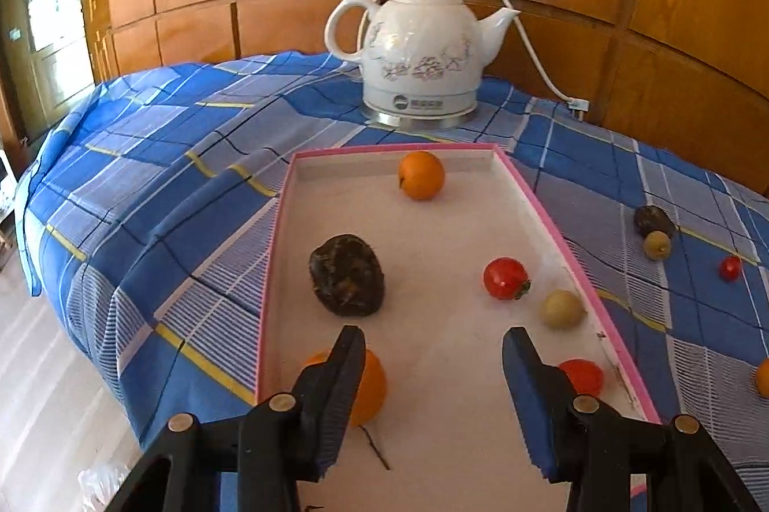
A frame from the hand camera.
Q: Which object has the smaller footprint in reality, the round red tomato at (504, 275) or the wrinkled dark brown fruit at (346, 275)? Return JSON.
A: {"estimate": "round red tomato"}
Q: Looking at the frame, which way is the small orange citrus at (420, 168) from the pale beige fruit at (561, 309), up or down? Return JSON.
A: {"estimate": "up"}
Q: Please say whether the pale beige fruit at (561, 309) appears left or right of the small orange citrus at (420, 168) in the photo. Return JSON.
A: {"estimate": "right"}
